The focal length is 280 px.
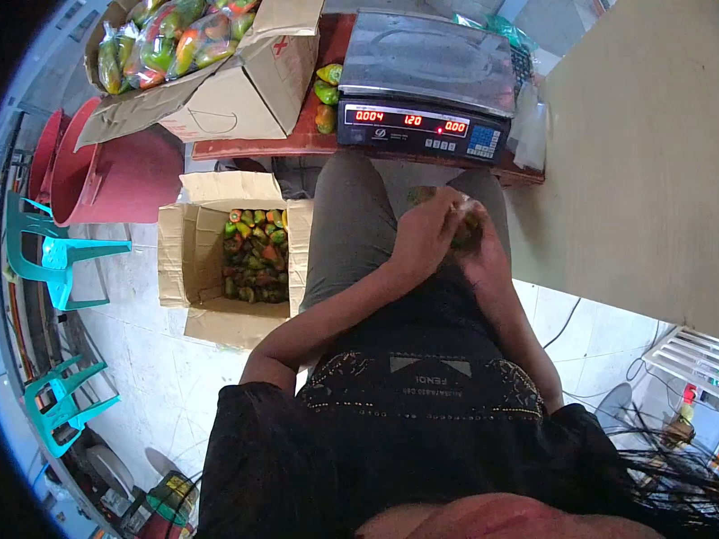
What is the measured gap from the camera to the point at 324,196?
0.504 metres

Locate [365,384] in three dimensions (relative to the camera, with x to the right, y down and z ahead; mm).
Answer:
(4, 101, 228)

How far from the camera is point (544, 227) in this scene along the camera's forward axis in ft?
1.732

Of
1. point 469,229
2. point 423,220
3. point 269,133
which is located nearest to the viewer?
point 423,220

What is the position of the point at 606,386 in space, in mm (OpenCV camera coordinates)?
(1347, 678, 963)

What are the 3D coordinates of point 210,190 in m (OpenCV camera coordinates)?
(-0.394, -0.200, 0.625)

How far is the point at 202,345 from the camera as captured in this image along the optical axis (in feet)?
3.311

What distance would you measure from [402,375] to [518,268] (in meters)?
0.582

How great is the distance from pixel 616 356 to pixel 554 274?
3.779 ft

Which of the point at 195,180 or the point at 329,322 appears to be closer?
the point at 329,322

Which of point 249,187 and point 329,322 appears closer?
point 329,322

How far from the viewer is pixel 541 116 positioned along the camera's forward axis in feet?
1.576

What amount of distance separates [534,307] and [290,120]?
1.076 metres

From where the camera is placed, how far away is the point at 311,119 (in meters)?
0.528

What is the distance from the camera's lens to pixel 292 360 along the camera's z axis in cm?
35.4

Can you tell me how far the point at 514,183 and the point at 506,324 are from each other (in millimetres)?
485

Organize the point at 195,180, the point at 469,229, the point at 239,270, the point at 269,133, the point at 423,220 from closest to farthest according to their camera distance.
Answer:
the point at 423,220 < the point at 469,229 < the point at 269,133 < the point at 195,180 < the point at 239,270

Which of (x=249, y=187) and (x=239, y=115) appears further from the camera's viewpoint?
(x=249, y=187)

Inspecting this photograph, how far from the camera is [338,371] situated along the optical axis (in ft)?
0.793

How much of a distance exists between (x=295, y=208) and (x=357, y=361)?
0.468 metres

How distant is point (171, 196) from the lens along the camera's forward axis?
0.973 m

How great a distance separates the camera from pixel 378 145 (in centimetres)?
50.7

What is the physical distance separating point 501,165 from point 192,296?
907 mm
